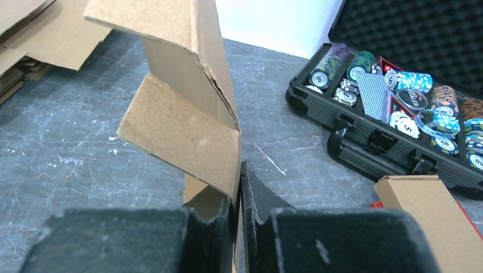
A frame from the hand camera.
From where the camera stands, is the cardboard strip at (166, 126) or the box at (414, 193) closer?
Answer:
It looks like the cardboard strip is nearer.
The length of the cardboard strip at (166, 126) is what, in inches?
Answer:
I'd put the cardboard strip at (166, 126) at 1.8 inches.
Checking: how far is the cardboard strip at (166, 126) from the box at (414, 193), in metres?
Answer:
I'd say 0.332 metres.
